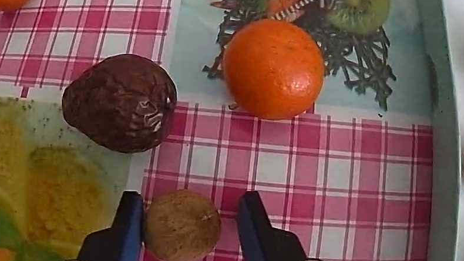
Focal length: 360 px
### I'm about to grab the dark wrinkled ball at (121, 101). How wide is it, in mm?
Approximately 37 millimetres

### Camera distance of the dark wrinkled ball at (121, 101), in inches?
Approximately 4.6 inches

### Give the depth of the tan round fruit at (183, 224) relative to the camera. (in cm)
Approximately 10.8 centimetres

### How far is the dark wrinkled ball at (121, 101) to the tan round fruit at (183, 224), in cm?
Approximately 4.4 centimetres

